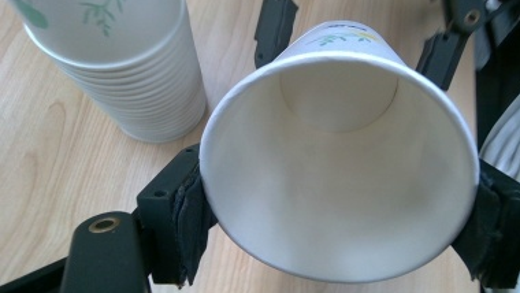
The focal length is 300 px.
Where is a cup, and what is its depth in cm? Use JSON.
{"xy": [338, 170], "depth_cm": 13.6}
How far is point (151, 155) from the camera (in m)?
0.23
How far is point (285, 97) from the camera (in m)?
0.15
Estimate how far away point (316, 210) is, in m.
0.11
